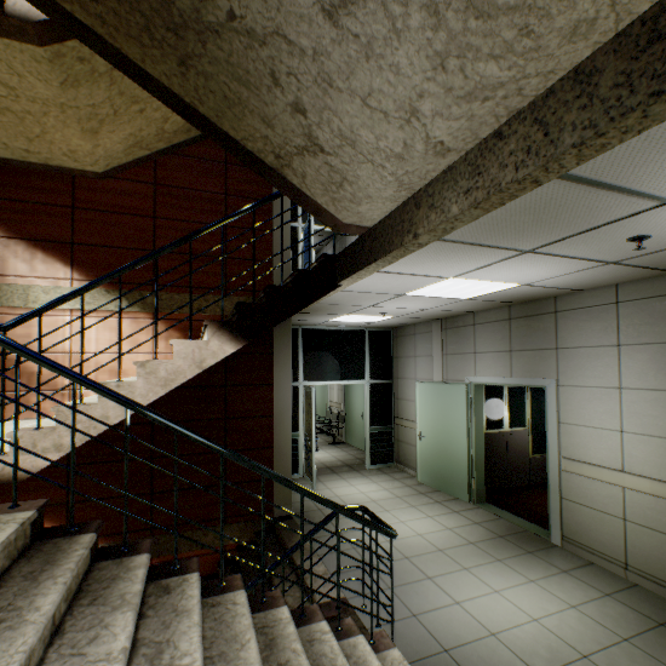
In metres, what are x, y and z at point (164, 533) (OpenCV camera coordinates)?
(-2.43, 2.91, 5.60)

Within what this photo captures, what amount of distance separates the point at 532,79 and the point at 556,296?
418cm

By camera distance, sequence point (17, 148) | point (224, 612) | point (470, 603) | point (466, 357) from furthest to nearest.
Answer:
point (466, 357), point (17, 148), point (470, 603), point (224, 612)

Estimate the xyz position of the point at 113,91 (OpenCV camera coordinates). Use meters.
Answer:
(-2.30, -2.53, 4.34)

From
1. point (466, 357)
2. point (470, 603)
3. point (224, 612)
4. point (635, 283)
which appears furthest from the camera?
point (466, 357)

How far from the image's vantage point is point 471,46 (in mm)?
1481

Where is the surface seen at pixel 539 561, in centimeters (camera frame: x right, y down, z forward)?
(251, 277, 445)

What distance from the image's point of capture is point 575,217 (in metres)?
2.35

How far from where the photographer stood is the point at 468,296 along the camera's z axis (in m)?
5.02

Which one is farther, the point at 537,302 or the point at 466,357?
the point at 466,357

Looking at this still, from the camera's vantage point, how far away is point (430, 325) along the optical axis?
25.7 feet

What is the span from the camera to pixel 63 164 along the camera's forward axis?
5355 millimetres

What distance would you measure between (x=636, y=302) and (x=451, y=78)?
12.5 feet

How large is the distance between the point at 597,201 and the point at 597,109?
933 millimetres

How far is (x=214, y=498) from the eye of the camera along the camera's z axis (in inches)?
231

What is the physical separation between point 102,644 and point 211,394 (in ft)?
14.6

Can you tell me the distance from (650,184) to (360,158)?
1.53 m

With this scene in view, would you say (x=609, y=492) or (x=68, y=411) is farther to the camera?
(x=609, y=492)

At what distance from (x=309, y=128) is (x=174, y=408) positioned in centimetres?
470

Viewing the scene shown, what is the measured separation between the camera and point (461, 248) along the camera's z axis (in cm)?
300

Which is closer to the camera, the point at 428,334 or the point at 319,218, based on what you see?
the point at 319,218

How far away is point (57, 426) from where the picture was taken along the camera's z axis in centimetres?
304

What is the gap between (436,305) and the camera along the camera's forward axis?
19.1ft
